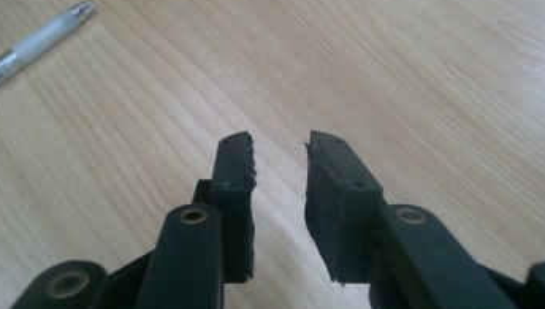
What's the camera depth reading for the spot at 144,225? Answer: Roughly 14.8 cm
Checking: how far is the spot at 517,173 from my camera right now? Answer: Roughly 16.4 cm
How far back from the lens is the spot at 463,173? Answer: Roughly 16.4 cm
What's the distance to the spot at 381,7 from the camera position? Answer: Roughly 20.7 cm
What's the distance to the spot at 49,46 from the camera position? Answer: Roughly 18.5 cm
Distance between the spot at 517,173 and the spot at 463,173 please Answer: Roughly 2.4 cm
